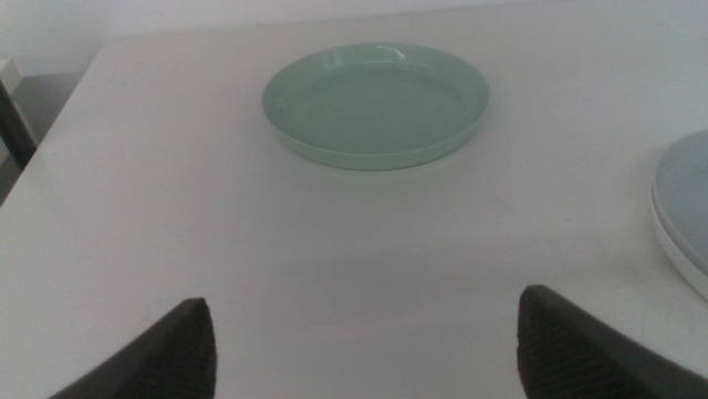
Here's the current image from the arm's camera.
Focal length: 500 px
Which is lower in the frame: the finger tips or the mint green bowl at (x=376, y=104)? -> the finger tips
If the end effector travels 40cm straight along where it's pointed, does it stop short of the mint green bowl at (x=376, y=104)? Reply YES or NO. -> NO
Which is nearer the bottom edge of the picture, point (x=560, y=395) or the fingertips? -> point (x=560, y=395)
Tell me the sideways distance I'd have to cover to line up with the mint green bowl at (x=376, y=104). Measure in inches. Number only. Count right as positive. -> +0.6
